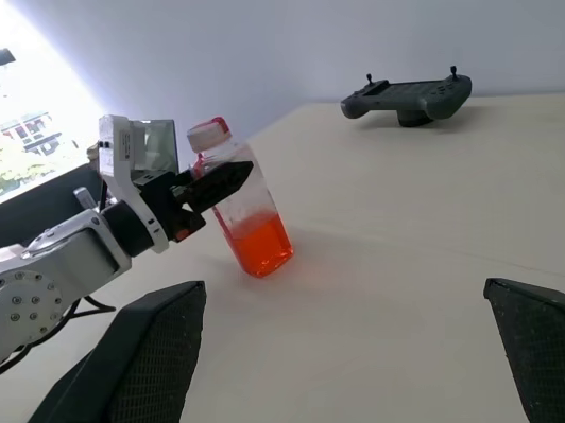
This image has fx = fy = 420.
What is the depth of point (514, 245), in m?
0.345
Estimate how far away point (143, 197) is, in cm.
34.5
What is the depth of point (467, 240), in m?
0.371
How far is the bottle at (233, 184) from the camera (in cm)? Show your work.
Actual size: about 15.6 cm
Opposite edges: (204, 123), (274, 269)
Size in the image = sqrt((274 - 204)^2 + (269 - 123)^2) = 162 px
Depth = focal length * actual size / size in the image = 420 * 15.6 / 162 = 40.4 cm
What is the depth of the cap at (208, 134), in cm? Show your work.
Actual size: about 3.7 cm
Opposite edges: (189, 143), (227, 126)
Size in the image = sqrt((227 - 189)^2 + (143 - 126)^2) = 42 px
Depth = focal length * actual size / size in the image = 420 * 3.7 / 42 = 37.0 cm
